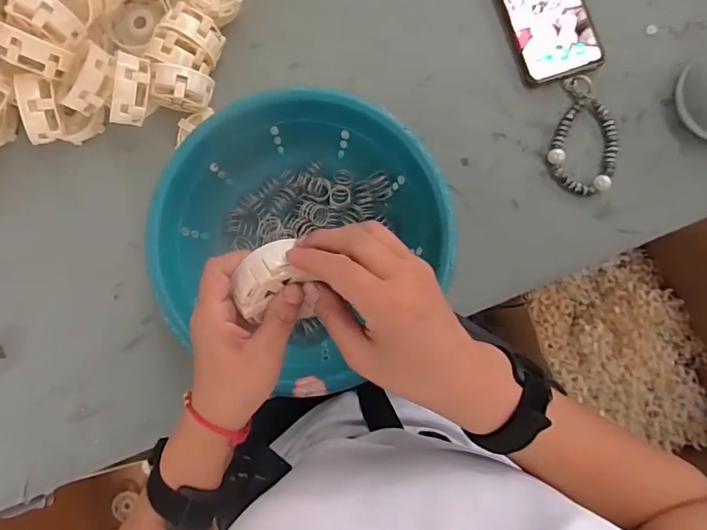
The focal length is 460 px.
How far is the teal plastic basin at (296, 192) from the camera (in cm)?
44.7
